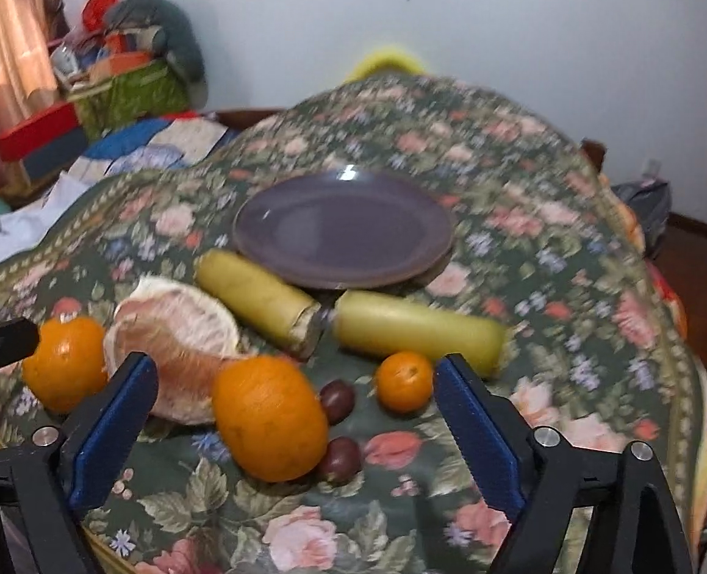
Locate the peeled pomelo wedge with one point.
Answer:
(174, 337)

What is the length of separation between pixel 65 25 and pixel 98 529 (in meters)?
2.304

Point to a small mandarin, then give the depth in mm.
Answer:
[403,381], 198 mm

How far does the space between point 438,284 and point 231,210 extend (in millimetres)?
212

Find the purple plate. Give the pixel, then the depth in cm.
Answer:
(343, 227), 33.8 cm

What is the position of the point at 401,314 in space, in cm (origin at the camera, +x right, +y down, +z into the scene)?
(2.8, 1.6, 22.4)

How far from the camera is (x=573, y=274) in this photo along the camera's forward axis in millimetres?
307

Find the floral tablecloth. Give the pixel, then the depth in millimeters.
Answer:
(304, 538), 145 millimeters

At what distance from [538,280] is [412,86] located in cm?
48.1

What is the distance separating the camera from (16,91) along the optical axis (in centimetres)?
99.2

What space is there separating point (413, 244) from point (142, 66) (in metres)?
1.597

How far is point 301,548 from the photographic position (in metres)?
0.141

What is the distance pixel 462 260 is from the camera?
11.98 inches

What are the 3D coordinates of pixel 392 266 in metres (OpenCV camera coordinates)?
(0.030, -0.015, 0.293)

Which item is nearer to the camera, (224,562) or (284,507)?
(224,562)

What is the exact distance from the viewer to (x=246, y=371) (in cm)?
16.2

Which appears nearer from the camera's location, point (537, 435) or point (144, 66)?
point (537, 435)

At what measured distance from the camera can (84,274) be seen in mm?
264

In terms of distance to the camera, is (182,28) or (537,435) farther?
(182,28)

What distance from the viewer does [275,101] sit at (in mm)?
1550

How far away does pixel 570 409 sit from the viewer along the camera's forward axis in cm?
21.3
